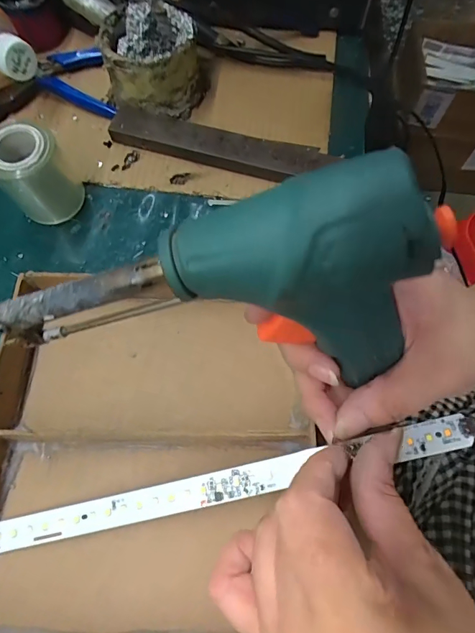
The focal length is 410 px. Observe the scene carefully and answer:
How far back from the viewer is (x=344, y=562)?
4.91 inches

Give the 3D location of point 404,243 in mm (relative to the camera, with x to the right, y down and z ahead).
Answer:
(50, -22, 121)

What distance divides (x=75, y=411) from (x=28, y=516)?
0.07m

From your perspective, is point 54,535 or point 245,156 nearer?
point 54,535

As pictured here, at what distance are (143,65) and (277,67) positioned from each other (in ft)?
0.45

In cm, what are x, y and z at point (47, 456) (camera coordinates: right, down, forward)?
(-12.4, 9.2, 27.2)

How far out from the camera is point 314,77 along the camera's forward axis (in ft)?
1.29

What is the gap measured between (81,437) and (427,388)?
21.7 centimetres

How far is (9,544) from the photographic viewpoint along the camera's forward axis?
24.9cm

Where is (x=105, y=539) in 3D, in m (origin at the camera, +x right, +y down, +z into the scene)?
(-0.081, 0.136, 0.253)

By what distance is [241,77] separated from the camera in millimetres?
394

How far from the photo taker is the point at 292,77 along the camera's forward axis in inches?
15.50

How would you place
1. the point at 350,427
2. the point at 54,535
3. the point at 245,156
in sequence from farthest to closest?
1. the point at 245,156
2. the point at 54,535
3. the point at 350,427

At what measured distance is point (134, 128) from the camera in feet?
1.18

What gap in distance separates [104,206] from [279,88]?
0.660ft

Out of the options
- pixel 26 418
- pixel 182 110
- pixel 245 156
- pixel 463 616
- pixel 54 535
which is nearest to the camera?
pixel 463 616

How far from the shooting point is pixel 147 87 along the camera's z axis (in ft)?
1.14

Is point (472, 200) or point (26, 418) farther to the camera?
point (472, 200)

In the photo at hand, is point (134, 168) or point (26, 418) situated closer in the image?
point (26, 418)

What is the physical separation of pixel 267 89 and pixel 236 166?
0.10 metres

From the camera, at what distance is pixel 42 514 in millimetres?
254

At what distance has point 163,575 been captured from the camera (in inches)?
9.66

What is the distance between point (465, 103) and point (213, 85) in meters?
0.80
